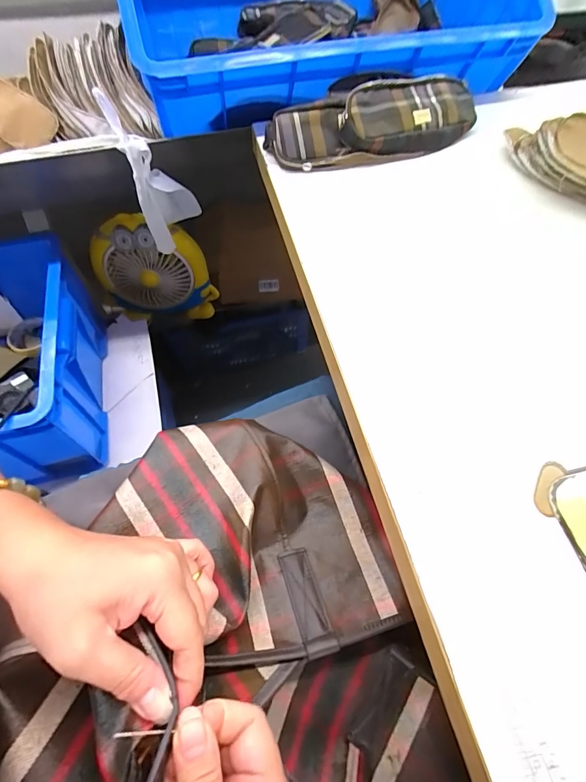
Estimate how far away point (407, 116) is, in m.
0.427
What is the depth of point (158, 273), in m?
0.808
